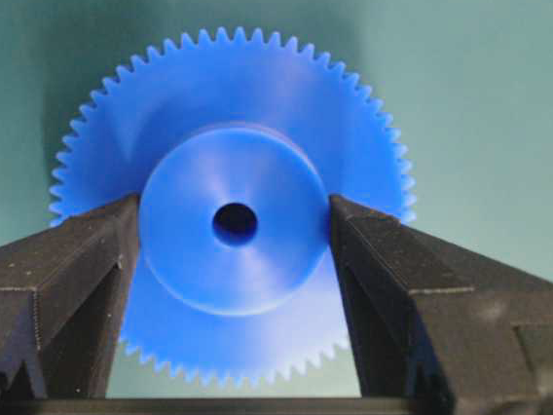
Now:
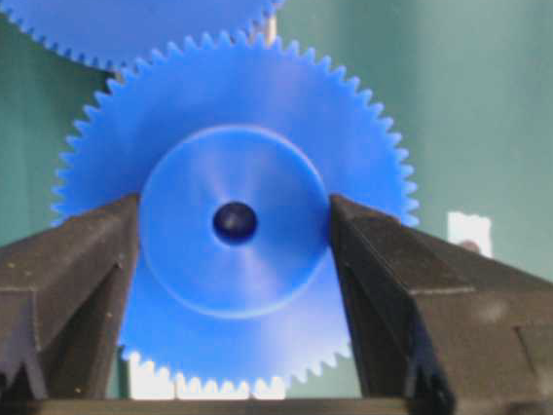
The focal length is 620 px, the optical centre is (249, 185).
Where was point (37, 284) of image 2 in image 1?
on the gripper
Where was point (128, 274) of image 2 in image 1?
moved
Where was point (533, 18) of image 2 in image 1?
out of view
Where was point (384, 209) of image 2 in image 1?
moved
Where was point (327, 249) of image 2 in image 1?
moved
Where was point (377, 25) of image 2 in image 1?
out of view
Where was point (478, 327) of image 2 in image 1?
on the gripper
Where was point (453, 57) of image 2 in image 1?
out of view
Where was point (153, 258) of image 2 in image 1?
moved
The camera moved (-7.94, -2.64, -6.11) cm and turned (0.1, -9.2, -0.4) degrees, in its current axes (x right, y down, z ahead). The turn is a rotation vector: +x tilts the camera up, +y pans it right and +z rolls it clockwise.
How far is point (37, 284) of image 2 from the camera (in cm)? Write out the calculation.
In image 1: it moves with the camera, so can't triangulate
Depth by eye ≈ 10.5 cm
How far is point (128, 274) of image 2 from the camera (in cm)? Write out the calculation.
In image 1: it moved, so can't triangulate
Depth by eye ≈ 15.4 cm
